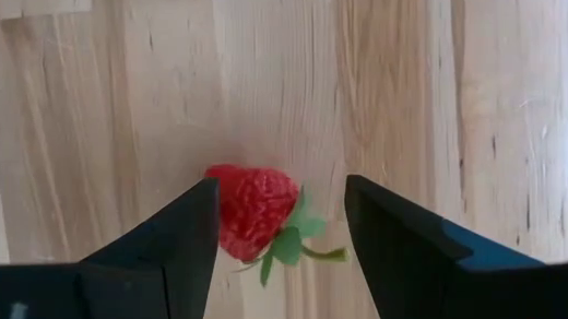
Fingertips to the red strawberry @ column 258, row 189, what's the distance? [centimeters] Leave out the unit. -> 0.9
